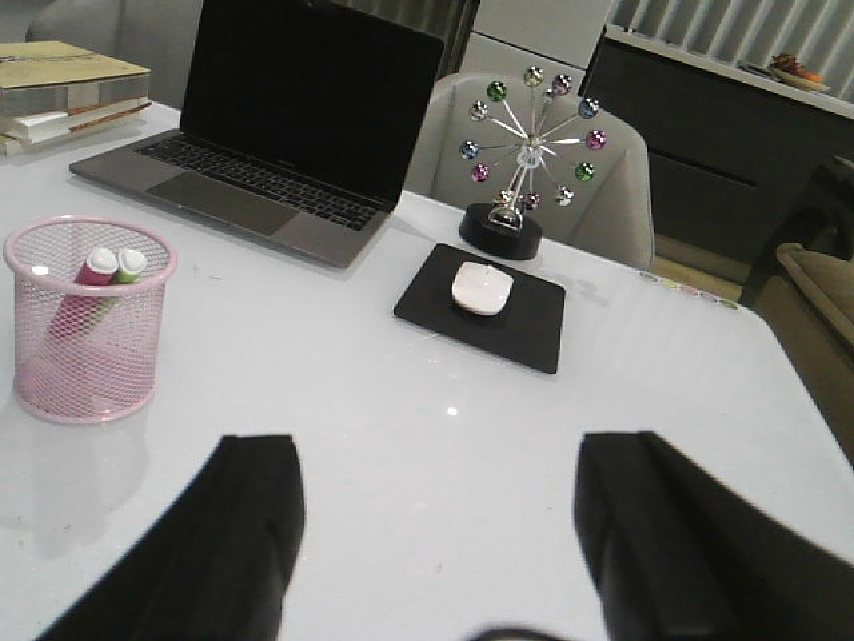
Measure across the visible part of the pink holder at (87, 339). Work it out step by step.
True span ~ 12.7 cm
Edge pixels: (90, 218), (90, 422)
Span in the image = 422 - 218 = 204 px
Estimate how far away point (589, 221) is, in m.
1.017
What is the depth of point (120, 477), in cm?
37.6
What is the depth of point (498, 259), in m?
0.802
